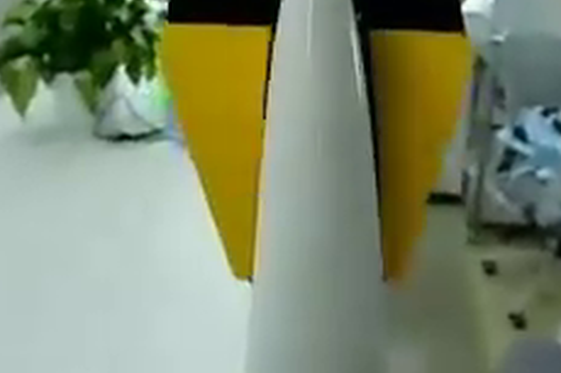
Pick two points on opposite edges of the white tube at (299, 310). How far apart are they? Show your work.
True size ~ 2.1 cm
Opposite edges: (252, 310), (384, 310)
Size in the image = 384 - 252 = 132 px
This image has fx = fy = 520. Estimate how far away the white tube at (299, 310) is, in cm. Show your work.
Distance = focal length * true size / size in the image = 520 * 2.1 / 132 = 8.3 cm
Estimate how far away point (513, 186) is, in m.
1.524
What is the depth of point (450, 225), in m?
2.267
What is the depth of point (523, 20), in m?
1.925
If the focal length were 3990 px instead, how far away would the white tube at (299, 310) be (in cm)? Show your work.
Distance = focal length * true size / size in the image = 3990 * 2.1 / 132 = 63.5 cm
